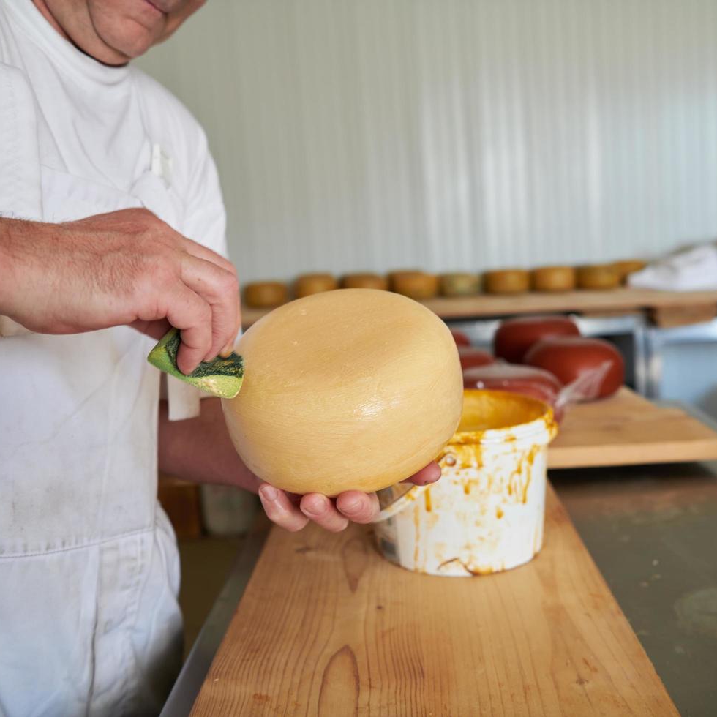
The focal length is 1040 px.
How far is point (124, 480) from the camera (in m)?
1.137
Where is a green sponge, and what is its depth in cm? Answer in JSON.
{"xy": [204, 373], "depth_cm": 87.8}
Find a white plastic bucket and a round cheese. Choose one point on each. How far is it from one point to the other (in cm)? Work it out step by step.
White plastic bucket: at (475, 494), depth ≈ 109.2 cm
Round cheese: at (346, 393), depth ≈ 87.0 cm
Gap in the image plane ≈ 16.9 cm
Depth gap = 109.2 − 87.0 = 22.2 cm
Straight-line distance = √(gap in the image plane² + depth gap²) = √(16.9² + 22.2²) = 27.9 cm
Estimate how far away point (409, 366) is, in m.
0.880
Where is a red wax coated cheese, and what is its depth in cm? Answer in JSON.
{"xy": [579, 366], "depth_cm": 167.2}
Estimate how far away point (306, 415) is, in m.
0.873
